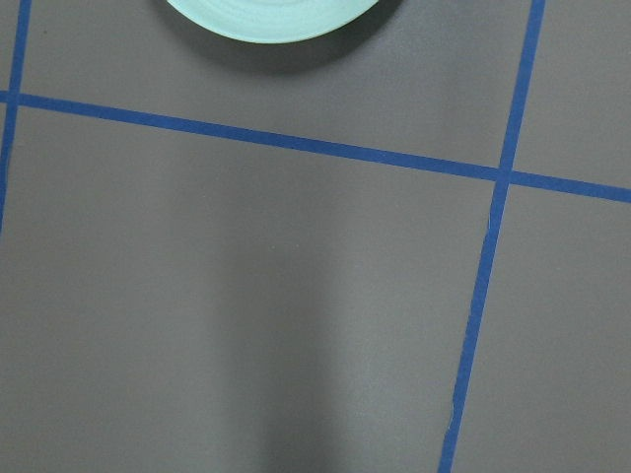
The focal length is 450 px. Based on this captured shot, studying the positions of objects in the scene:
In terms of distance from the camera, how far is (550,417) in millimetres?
362

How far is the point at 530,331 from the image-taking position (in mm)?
358

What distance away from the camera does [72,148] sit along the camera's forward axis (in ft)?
1.24

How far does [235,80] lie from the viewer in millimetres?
363

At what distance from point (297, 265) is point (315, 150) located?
0.09 metres

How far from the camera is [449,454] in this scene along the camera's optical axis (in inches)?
14.61

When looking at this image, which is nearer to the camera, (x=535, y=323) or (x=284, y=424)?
(x=535, y=323)

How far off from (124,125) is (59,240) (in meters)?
0.11

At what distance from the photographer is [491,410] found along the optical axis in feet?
1.20

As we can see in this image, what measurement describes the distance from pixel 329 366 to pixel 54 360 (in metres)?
0.24

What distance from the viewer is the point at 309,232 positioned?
1.206ft

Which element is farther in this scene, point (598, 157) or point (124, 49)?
point (124, 49)

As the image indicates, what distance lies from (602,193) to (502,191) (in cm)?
7.5

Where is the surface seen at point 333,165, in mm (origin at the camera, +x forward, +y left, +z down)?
(362, -14, -56)

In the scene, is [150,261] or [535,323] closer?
[535,323]

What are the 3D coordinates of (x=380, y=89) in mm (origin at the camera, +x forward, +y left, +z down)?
(354, -50, -114)

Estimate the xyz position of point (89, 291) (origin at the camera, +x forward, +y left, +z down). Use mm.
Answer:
(387, 193, 48)

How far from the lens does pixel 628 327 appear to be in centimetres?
35.2

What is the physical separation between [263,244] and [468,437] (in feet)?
0.75

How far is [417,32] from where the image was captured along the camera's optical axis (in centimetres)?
34.9

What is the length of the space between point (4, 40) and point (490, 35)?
0.39 m
